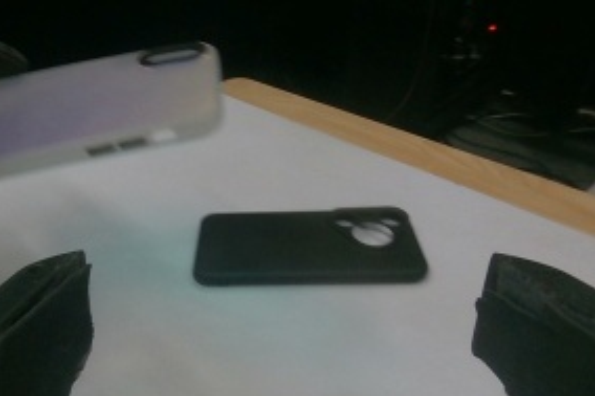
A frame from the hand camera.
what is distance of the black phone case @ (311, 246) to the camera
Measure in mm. About 332mm.
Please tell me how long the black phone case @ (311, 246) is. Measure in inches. About 6.3in.
